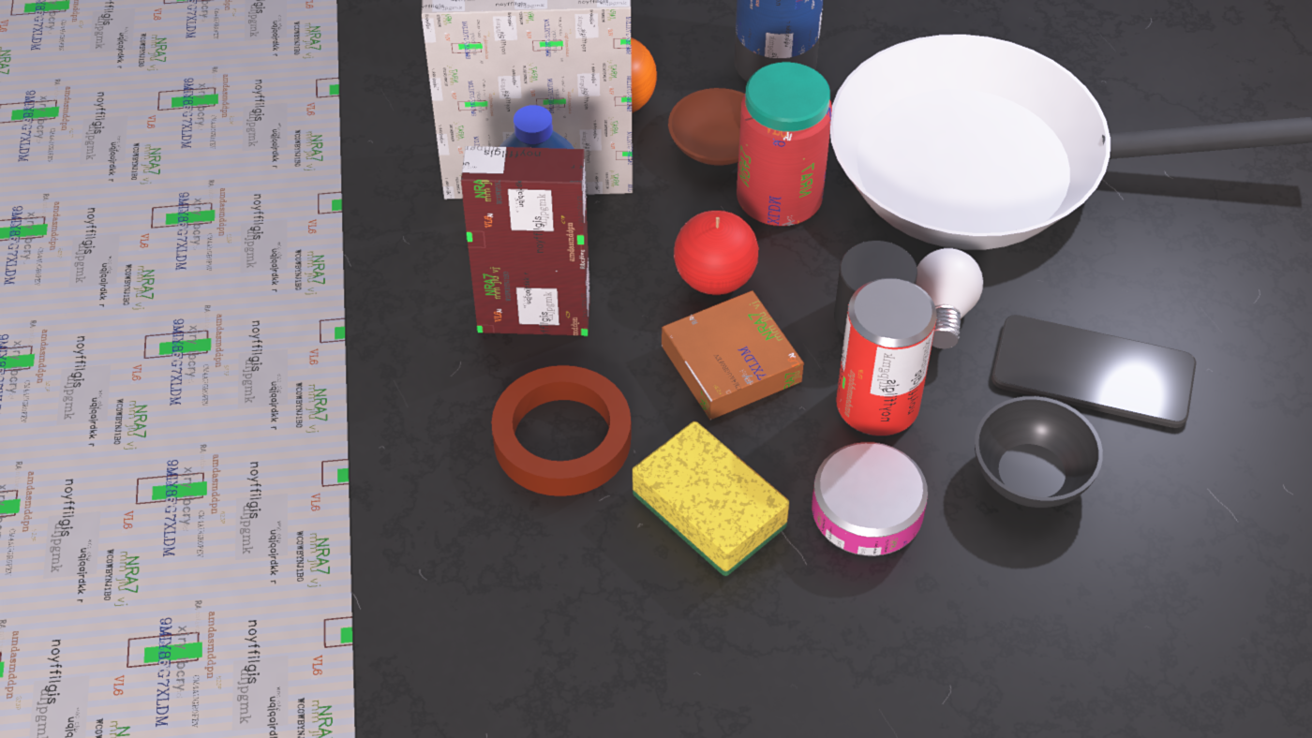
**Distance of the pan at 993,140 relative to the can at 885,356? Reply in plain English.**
The straight-line distance between the can at 885,356 and the pan at 993,140 is 1.2 ft.

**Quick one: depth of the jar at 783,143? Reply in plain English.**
The photo places the jar at 783,143 at a depth of 5.1 ft.

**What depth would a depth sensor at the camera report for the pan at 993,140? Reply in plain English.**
Measured from the camera, the pan at 993,140 is 5.6 ft away.

